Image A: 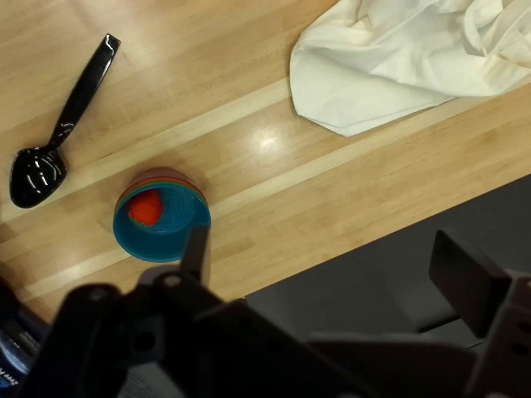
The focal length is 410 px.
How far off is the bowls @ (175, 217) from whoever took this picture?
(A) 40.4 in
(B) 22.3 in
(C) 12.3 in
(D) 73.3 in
B
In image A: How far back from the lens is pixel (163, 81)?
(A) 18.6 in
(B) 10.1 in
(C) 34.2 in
A
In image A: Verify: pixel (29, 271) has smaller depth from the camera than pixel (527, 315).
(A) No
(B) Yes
A
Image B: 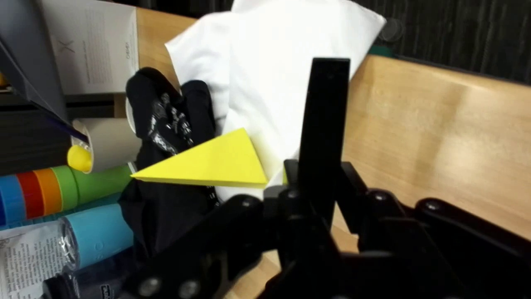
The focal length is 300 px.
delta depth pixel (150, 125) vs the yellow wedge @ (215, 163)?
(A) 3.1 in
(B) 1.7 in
A
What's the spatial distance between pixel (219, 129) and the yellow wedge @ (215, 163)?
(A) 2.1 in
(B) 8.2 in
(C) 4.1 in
C
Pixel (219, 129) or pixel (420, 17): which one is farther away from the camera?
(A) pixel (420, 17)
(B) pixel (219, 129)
A
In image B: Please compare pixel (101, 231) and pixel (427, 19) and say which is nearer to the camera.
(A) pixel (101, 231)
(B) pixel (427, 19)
A
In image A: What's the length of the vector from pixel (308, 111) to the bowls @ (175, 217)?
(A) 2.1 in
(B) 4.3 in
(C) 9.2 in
C
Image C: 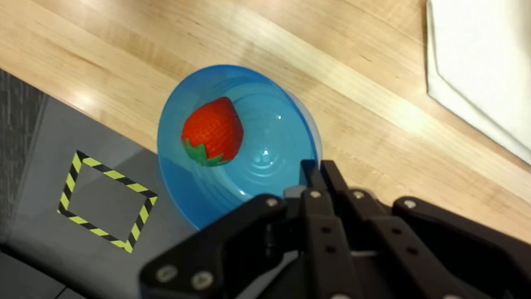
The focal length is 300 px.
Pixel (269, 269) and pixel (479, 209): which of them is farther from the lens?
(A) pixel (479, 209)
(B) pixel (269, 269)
A
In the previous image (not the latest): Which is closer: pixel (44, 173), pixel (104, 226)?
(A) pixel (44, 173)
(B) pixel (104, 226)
B
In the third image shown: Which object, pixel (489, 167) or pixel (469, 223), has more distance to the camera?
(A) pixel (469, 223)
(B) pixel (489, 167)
B
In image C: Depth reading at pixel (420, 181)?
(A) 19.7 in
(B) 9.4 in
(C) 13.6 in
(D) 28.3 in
C
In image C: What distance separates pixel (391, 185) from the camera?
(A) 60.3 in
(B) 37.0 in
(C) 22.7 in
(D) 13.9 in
D
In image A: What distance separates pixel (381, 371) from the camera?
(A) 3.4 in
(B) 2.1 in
A
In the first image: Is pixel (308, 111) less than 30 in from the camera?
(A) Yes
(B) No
A
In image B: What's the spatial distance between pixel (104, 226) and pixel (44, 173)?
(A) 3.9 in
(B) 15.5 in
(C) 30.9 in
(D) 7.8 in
D
